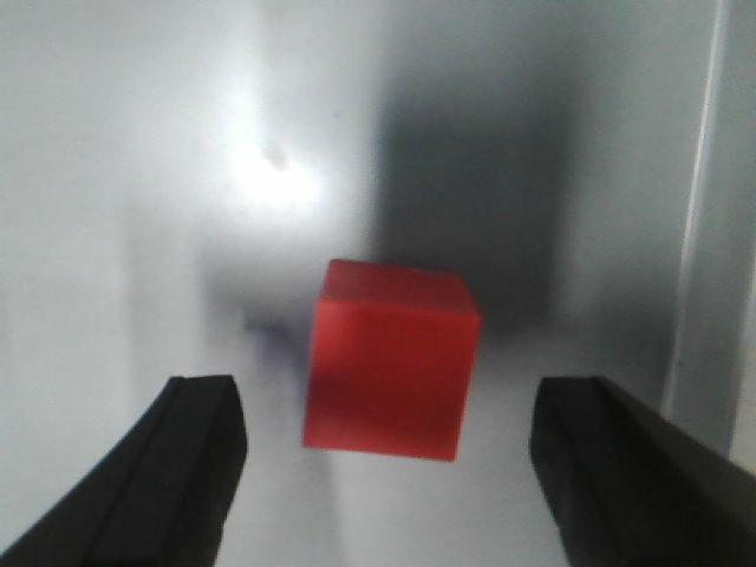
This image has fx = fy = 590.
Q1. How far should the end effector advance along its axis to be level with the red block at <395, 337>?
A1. 1.0 cm.

